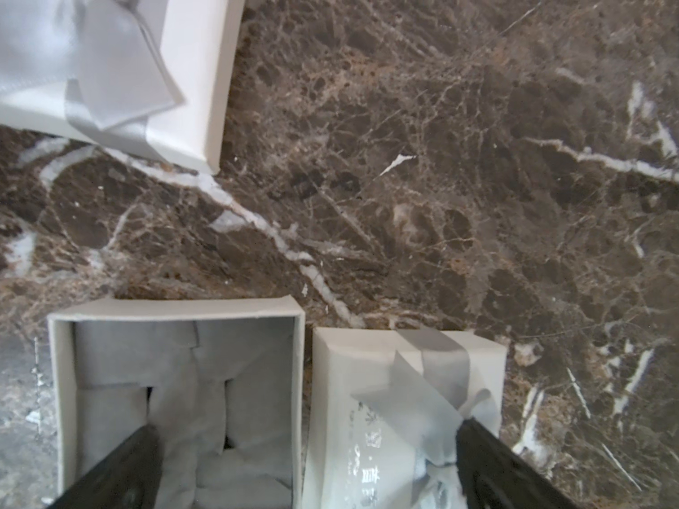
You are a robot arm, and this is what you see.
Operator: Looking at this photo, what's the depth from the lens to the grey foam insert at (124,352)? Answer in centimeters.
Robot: About 9.0 cm
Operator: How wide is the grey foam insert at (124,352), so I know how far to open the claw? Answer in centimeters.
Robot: About 1.8 cm
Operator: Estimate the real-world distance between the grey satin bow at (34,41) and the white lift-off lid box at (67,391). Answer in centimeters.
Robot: About 8.6 cm
